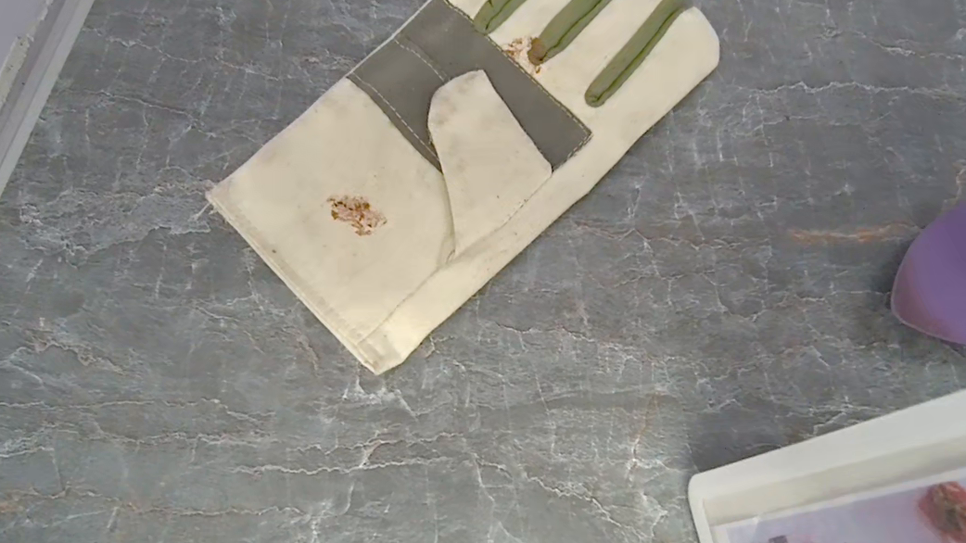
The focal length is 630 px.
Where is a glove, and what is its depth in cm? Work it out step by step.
Position in the image: (476, 124)
Edge pixels: (394, 35), (559, 214)
Apparent span = sqrt((559 - 394)^2 + (214 - 35)^2) = 243 px
Real span ≈ 13.3 cm
Distance from the camera = focal length * real span / apparent span = 630 * 13.3 / 243 = 34.5 cm
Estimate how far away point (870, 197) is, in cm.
33.2
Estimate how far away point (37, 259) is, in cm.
31.2
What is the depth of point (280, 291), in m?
0.310
